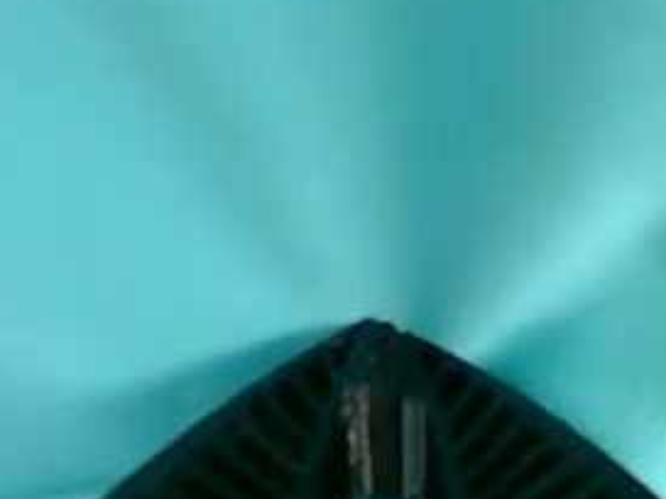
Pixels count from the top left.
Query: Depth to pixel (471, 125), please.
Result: approximately 11.3 centimetres
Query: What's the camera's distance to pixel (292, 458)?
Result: approximately 10.8 centimetres
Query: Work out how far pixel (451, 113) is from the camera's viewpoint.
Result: approximately 11.3 centimetres
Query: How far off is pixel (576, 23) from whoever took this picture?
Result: approximately 10.6 centimetres
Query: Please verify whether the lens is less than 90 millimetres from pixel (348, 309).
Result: nope
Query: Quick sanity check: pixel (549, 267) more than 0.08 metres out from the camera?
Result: yep
